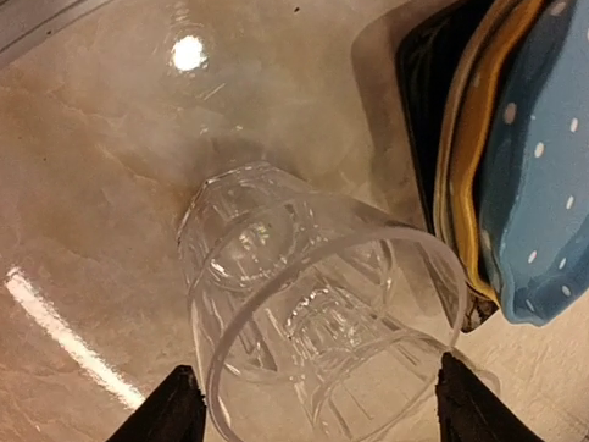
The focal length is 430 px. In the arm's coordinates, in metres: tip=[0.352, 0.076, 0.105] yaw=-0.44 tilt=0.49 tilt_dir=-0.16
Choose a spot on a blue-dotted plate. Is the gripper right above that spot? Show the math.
Blue-dotted plate: at (573, 136)
Spot straight below the gripper: (215, 235)
Error right in the image ≈ 0.160 m
Error up in the image ≈ 0.032 m
Image right, in the arm's axes = (cos(yaw), sin(yaw)) = (cos(-0.44), sin(-0.44)) = (0.905, -0.426)
Image up, in the arm's axes = (-sin(yaw), cos(yaw)) = (0.426, 0.905)
Move = error right · image right + error up · image up = 0.160 · (0.905, -0.426) + 0.032 · (0.426, 0.905) = (0.158, -0.039) m
Target = tip + move = (0.352, 0.076) + (0.158, -0.039) = (0.510, 0.037) m
Distance to move = √(0.158² + (-0.039)²) = 0.163 m
Lined up (within 0.02 m)? 0.163 ≥ 0.02, so no
